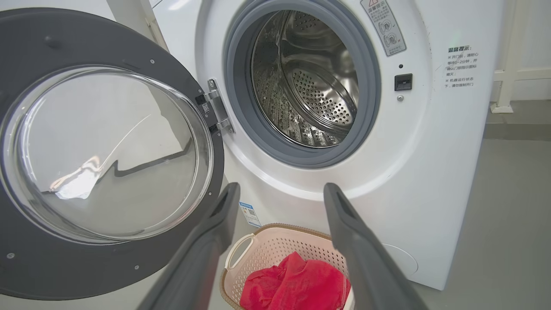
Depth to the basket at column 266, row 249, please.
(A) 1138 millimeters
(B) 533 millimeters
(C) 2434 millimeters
(B) 533 millimeters
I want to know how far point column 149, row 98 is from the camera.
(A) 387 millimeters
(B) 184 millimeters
(A) 387 millimeters
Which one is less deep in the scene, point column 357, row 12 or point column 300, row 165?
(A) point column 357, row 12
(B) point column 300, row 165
(A) point column 357, row 12
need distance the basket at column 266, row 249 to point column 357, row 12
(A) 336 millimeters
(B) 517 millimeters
(B) 517 millimeters
